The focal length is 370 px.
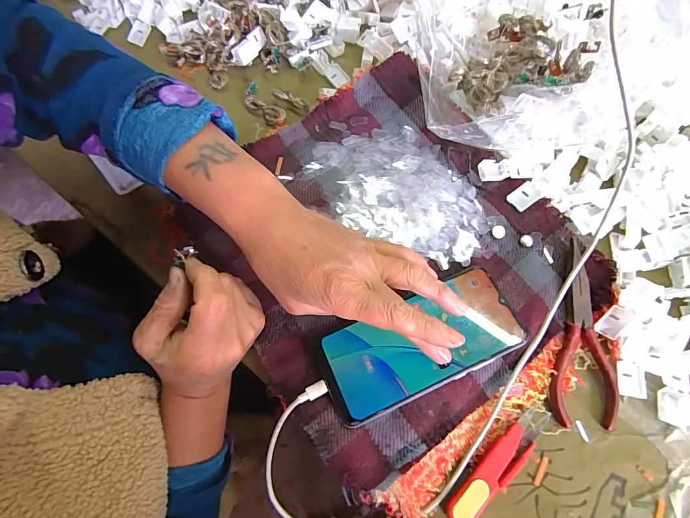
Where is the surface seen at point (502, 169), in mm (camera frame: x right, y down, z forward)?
(153, -87, 359)

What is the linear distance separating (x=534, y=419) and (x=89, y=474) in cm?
31.1

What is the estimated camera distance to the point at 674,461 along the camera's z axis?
0.282 meters

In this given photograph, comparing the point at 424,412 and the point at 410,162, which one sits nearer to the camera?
the point at 424,412

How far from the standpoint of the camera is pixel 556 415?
0.292 meters

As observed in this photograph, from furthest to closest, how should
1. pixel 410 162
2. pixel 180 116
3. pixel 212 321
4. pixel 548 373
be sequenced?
pixel 410 162 > pixel 548 373 > pixel 180 116 > pixel 212 321

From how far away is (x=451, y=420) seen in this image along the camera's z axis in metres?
0.283

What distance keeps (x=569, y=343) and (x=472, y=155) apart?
190 mm

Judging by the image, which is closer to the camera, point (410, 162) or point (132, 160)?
point (132, 160)

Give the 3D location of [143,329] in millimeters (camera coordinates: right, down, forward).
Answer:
(-135, 48, 255)

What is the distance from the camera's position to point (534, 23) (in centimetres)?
38.1

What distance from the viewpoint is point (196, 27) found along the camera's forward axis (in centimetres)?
44.5

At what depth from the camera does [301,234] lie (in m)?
0.254

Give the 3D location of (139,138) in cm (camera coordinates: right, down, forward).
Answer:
(-13.9, -8.1, 25.8)

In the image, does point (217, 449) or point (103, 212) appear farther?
point (103, 212)

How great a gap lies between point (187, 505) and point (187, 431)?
5.8 cm

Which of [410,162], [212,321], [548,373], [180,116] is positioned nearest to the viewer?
[212,321]

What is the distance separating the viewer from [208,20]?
42.4 cm

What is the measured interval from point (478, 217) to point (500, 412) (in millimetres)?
167

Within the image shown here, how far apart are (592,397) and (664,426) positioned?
5.7 centimetres

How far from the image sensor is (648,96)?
0.385m

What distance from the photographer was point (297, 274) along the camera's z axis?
244 mm

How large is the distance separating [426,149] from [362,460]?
0.282 m
